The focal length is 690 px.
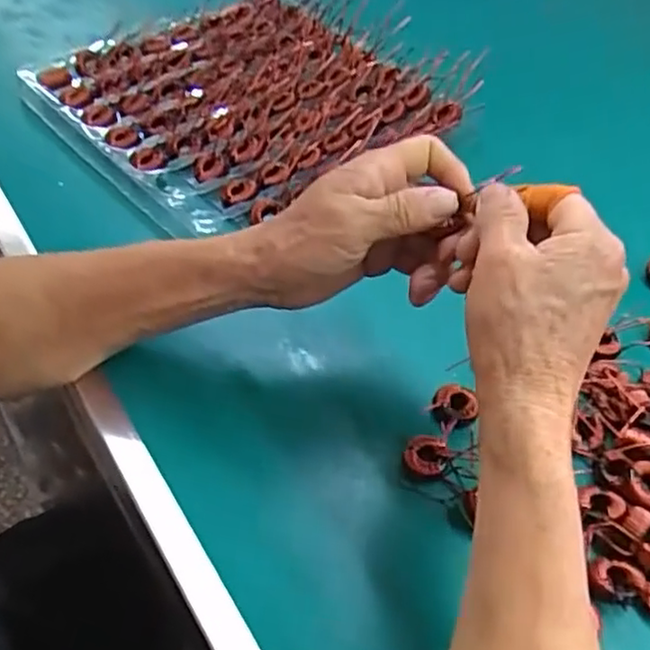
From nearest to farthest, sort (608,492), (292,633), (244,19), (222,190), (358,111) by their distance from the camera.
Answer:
(292,633)
(608,492)
(222,190)
(358,111)
(244,19)

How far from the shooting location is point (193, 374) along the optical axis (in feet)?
1.422

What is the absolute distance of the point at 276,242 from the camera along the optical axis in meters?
0.352

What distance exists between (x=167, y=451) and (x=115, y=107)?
0.299m

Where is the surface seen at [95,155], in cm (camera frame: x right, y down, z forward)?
(-17.3, -12.8, 52.2)

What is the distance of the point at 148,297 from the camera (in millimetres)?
375

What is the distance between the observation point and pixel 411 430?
40.9cm

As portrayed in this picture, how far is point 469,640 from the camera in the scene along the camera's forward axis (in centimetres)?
26.6

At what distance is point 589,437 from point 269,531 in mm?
197

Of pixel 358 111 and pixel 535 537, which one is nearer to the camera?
pixel 535 537

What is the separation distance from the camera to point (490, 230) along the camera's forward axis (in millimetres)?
322

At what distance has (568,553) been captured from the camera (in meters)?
0.269

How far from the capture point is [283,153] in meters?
0.539

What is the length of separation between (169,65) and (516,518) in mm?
481

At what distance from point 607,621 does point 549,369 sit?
0.154 meters

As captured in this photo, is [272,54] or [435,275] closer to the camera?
[435,275]

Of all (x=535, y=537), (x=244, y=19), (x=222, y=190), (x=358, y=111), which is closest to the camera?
(x=535, y=537)

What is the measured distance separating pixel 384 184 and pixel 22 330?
0.682ft

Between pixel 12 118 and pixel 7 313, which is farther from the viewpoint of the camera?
pixel 12 118

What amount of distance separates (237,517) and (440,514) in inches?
4.48

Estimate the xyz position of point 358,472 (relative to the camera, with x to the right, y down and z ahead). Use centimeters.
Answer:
(2.0, 8.6, 40.0)

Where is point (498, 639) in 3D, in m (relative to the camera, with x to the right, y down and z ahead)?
(0.065, 0.119, 0.259)

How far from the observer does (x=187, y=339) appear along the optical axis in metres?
0.449
